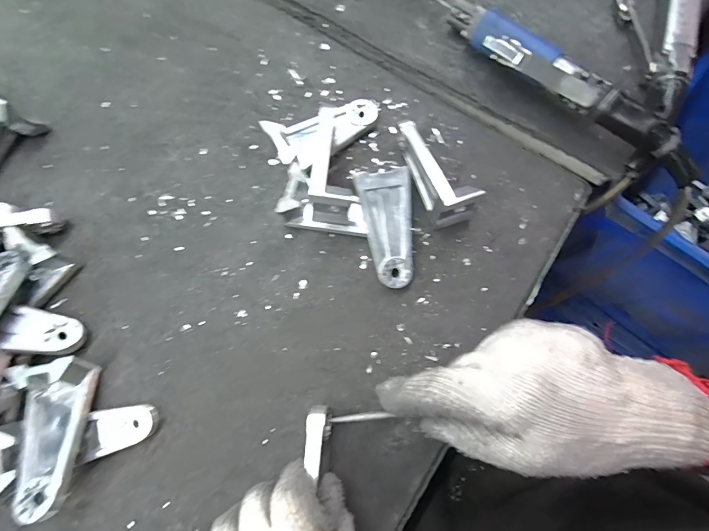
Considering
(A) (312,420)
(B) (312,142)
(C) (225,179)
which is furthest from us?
(C) (225,179)

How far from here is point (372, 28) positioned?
34.3 cm

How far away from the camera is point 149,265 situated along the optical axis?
29.7 centimetres

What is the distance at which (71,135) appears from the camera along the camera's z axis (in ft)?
1.049

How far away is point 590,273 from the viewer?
0.672 meters

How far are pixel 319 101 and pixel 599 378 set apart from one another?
302 mm

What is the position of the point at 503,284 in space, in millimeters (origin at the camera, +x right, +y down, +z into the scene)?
(123, 16, 299)

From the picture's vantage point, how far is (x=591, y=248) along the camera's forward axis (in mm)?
620

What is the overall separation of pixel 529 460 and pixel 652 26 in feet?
1.264

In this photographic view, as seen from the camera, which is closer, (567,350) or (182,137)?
(567,350)

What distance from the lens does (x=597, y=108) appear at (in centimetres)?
29.3

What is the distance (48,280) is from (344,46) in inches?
12.65

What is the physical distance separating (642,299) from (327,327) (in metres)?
0.628

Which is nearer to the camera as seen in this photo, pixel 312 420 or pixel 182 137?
pixel 312 420

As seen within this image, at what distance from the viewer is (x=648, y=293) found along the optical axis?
614 millimetres

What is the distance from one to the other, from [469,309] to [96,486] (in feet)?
1.009

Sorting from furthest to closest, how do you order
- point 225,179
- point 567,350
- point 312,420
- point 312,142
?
point 225,179
point 312,142
point 312,420
point 567,350

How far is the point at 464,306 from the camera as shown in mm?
293

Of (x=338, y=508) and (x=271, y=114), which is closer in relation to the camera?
(x=338, y=508)

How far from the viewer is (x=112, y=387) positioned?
276mm

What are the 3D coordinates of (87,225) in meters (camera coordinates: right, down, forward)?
(-0.224, -0.033, 0.304)

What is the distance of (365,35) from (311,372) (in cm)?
30.9

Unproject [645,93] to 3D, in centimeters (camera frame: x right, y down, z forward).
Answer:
(25.4, -15.0, 31.7)
